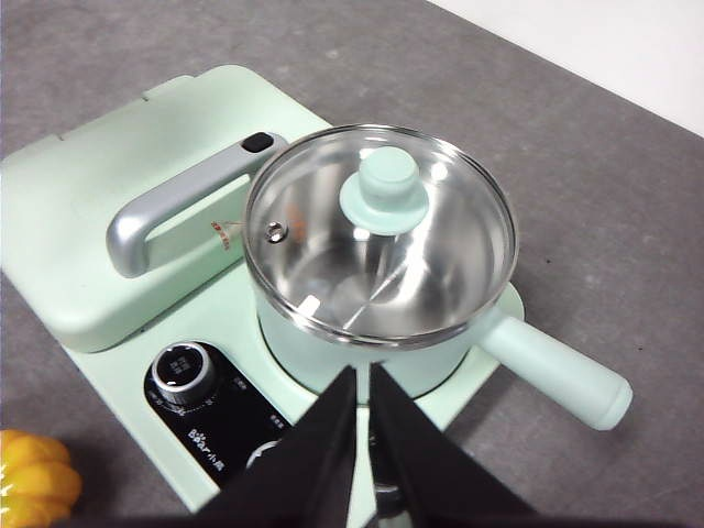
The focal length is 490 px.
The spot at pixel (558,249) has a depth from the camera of 471 mm.
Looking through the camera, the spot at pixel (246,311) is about 346 mm away.
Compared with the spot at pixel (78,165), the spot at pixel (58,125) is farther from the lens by 152 mm.
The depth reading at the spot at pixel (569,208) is 503 mm.
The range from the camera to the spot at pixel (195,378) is 293 mm.
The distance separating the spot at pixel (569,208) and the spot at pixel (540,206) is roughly 29 mm.
